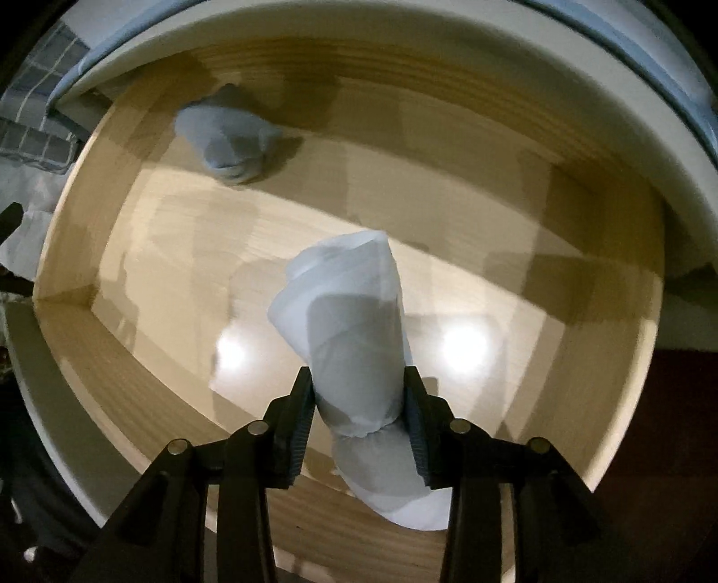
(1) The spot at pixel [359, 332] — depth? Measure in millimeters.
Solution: 102 millimeters
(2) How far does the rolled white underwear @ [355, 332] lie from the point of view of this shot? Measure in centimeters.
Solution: 10.1 centimeters
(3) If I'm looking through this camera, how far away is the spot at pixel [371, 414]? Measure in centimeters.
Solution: 10.7 centimeters
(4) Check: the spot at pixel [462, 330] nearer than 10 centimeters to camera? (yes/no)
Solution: No
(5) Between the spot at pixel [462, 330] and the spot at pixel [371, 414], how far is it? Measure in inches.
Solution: 5.1 inches
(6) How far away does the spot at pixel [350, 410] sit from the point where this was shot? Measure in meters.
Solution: 0.107 meters
